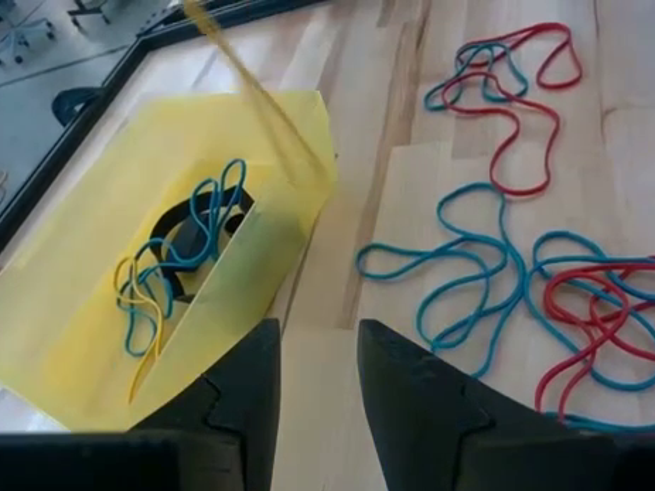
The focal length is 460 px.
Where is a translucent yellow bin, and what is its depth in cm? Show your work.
Position in the image: (40, 330)
Edges: (35, 405), (305, 92)
Apparent size = √((305 − 35)² + (405 − 92)²) = 413 px
Real size ≈ 29.5 cm
Depth = focal length × real size / apparent size = 460 × 29.5 / 413 = 32.9 cm
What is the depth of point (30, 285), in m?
0.346
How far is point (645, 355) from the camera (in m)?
0.198
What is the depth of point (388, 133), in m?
0.358
